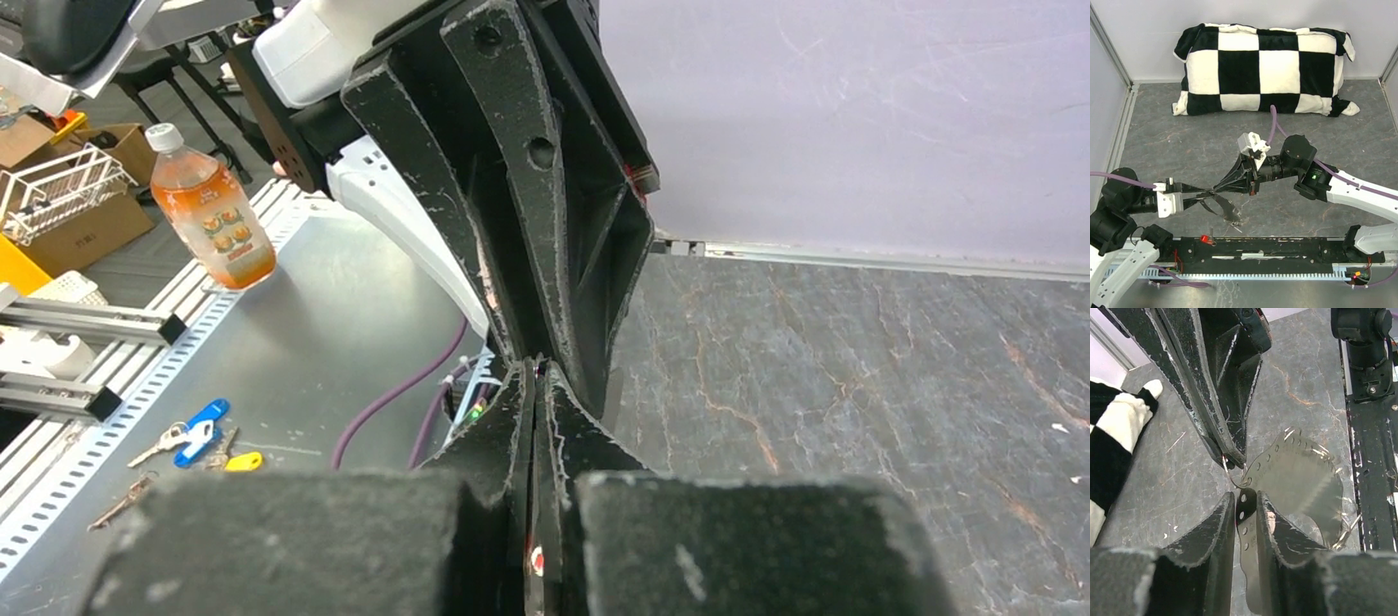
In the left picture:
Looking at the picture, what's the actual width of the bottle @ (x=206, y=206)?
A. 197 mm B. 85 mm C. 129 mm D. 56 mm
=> B. 85 mm
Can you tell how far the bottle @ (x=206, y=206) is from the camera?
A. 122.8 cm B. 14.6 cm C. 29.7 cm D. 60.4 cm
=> D. 60.4 cm
